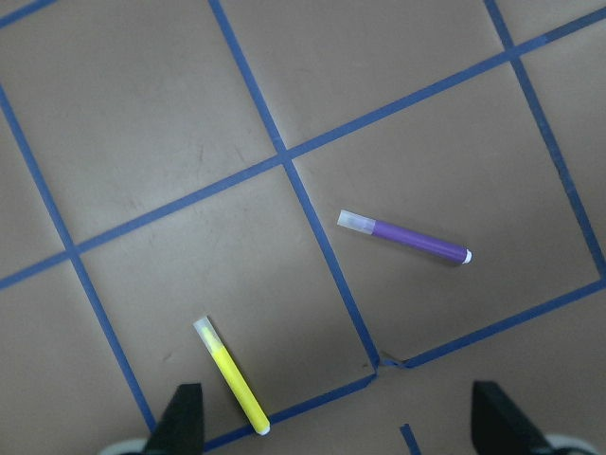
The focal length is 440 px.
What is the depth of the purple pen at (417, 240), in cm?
42.7
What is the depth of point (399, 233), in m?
0.42
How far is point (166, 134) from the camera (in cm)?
43.6
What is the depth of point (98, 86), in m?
0.44
